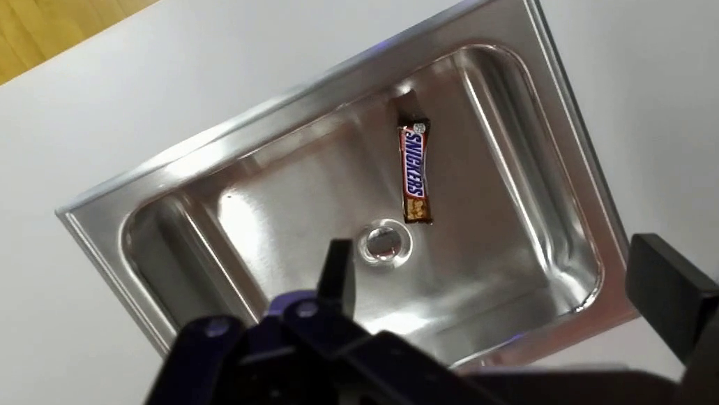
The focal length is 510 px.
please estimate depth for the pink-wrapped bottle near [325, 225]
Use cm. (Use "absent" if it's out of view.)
absent

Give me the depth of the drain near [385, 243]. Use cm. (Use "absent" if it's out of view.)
61.9

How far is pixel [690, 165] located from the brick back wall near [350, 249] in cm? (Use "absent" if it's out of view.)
absent

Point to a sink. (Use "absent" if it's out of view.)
[314, 193]

